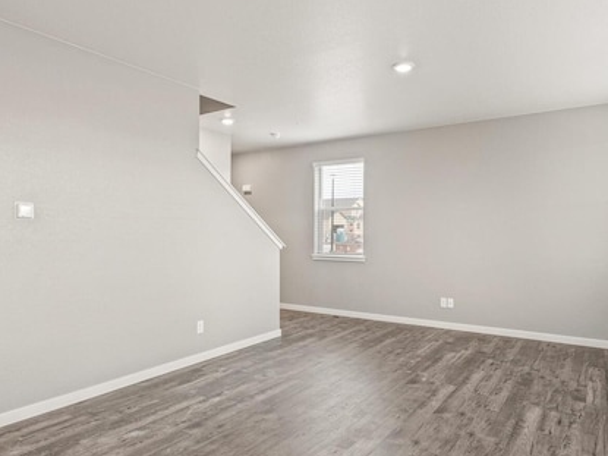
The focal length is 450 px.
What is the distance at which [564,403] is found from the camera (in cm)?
308

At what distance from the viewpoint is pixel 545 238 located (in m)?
4.88

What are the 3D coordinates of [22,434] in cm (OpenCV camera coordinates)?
(-171, 126, 279)

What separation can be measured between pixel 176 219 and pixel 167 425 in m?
1.83

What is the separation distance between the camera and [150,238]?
3.85 m

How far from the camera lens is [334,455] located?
8.00 feet

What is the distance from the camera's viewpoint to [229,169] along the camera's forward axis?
21.7 feet

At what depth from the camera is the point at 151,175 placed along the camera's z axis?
3890mm

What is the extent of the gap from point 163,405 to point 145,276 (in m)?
1.09

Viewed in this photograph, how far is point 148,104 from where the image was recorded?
391 centimetres

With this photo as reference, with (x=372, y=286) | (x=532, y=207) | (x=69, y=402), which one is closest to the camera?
(x=69, y=402)

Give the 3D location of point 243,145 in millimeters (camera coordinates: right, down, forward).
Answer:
(-929, -1289, 7125)

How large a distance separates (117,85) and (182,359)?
2.41 m

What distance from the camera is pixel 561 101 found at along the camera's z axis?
14.8 feet

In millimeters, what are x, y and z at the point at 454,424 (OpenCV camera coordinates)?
(973, 1261, 2784)

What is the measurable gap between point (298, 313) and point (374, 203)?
2.04 meters

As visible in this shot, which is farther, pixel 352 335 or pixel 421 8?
pixel 352 335

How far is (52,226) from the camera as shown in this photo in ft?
10.6

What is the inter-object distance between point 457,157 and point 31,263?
4593 millimetres

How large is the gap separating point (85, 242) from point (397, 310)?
158 inches

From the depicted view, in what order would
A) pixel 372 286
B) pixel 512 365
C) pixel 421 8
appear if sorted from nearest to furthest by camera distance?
1. pixel 421 8
2. pixel 512 365
3. pixel 372 286

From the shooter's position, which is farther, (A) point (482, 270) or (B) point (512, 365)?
(A) point (482, 270)
